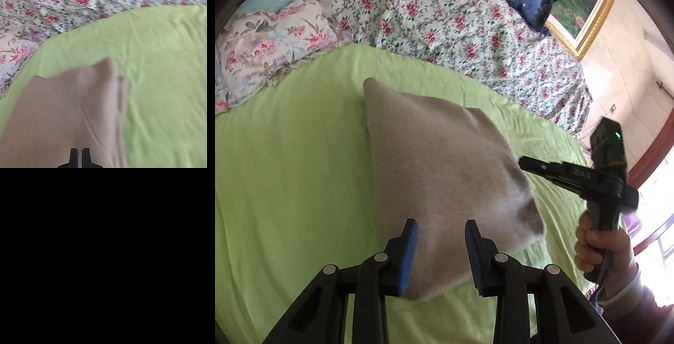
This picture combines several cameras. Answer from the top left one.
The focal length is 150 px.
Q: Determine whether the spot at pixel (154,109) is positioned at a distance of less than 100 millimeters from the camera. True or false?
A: False
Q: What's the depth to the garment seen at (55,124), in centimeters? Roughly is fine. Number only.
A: 19
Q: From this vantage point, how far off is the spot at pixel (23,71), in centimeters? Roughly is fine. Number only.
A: 50
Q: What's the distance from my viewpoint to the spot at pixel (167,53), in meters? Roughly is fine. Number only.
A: 0.29
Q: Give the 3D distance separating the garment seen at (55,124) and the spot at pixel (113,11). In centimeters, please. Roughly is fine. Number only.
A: 43
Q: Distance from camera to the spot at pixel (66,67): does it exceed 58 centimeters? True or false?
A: False
